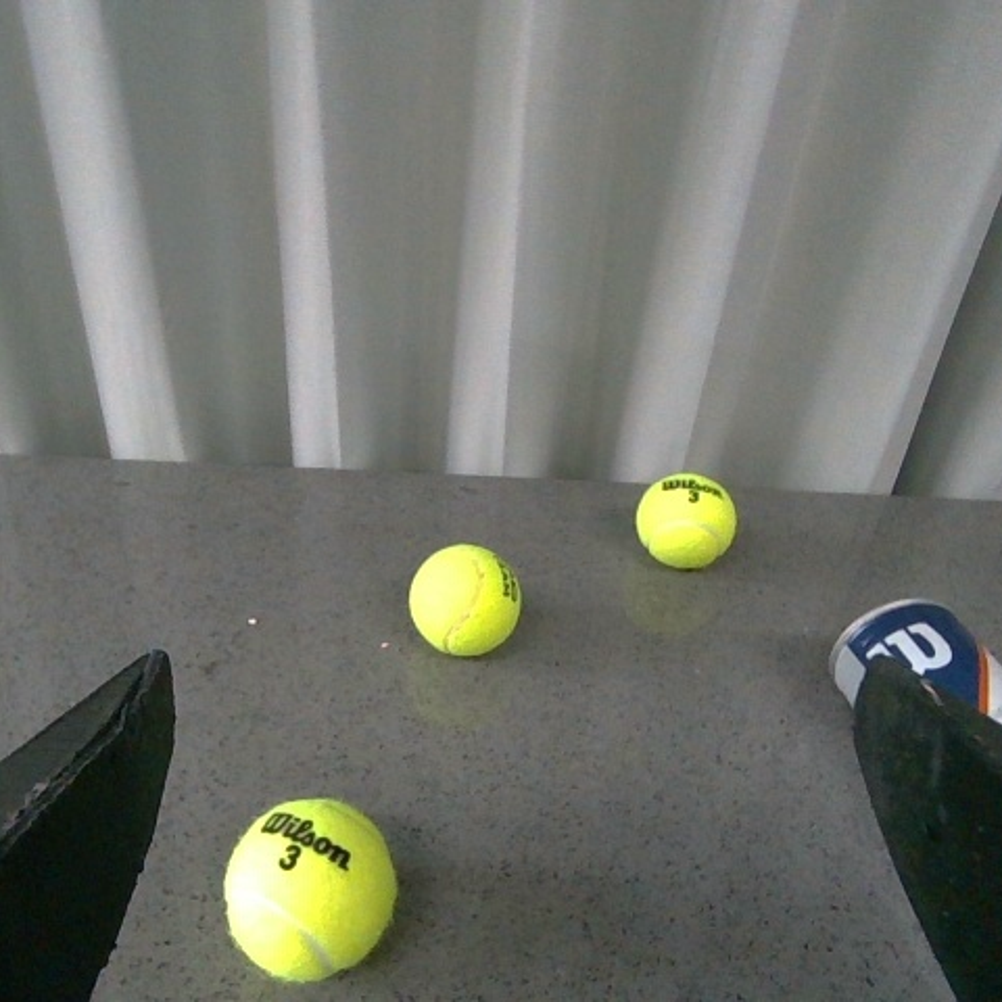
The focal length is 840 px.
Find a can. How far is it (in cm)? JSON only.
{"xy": [921, 635], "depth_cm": 40.2}
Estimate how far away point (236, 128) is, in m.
0.590
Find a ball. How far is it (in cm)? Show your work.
Location: (309, 881)
Edges: (224, 890), (395, 890)
Span in the image = 395 - 224 = 171 px
Real span ≈ 6.7 cm
Distance from the camera = focal length × real span / span in the image = 840 × 6.7 / 171 = 32.9 cm
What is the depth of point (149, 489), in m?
0.670
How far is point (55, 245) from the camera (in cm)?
63.5
